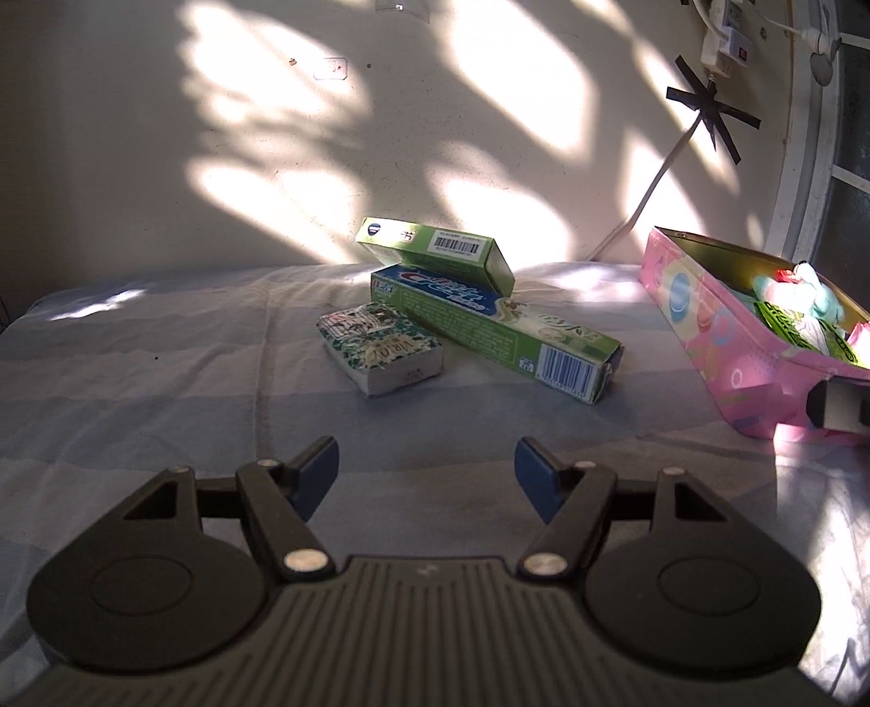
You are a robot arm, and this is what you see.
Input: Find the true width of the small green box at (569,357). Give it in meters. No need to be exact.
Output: Roughly 0.05 m.
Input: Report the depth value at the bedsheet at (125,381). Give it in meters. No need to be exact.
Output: Roughly 0.23 m.
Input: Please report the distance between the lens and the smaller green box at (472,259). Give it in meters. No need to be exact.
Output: Roughly 0.30 m.
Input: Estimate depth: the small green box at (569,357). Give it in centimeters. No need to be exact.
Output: Roughly 23 cm.
